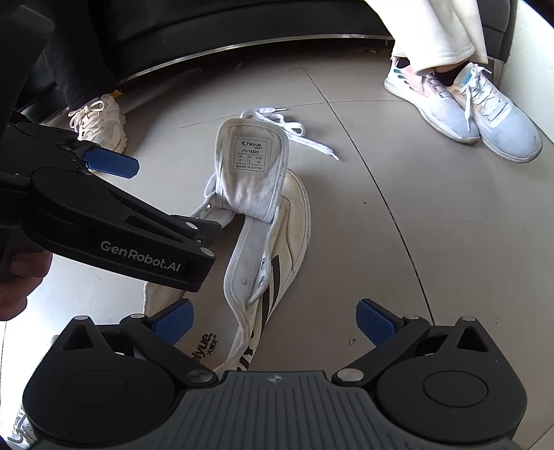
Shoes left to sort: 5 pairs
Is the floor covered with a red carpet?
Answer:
No, the floor is bare grey tile.
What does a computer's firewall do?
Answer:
It filters network traffic to block unwanted connections.
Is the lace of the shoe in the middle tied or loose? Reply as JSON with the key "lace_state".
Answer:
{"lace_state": "loose"}
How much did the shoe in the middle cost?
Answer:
Can't tell from the photo.
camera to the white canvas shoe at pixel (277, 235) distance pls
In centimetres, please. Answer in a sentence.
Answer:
It's 21.4 cm away.
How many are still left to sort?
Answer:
5 pairs
